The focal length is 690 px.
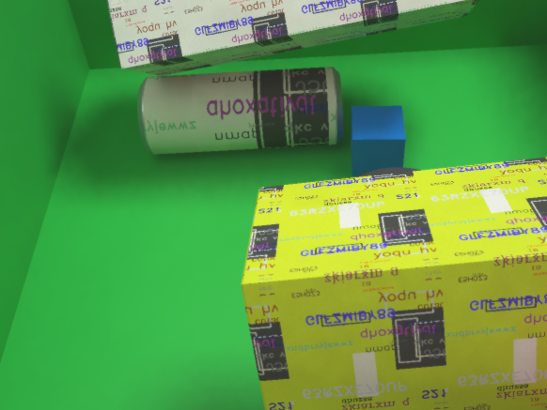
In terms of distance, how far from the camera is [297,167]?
471mm

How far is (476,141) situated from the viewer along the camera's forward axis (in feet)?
1.563

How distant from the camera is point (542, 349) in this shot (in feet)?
0.751

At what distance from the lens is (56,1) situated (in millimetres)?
495

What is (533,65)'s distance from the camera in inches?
20.89

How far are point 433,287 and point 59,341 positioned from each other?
24.4 cm

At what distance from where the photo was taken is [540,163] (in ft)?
0.887

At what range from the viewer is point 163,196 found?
46.1cm

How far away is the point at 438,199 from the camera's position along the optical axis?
25.6 cm

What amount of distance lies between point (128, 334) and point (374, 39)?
301 mm

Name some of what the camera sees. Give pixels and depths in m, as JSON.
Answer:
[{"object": "block", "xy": [377, 138], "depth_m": 0.436}, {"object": "can", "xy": [241, 110], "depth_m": 0.448}]

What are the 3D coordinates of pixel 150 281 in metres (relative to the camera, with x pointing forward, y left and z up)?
(0.414, 0.072, -0.045)

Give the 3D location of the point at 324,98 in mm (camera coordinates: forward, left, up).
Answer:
(445, -33, 69)

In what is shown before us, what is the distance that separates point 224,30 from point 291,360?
217mm
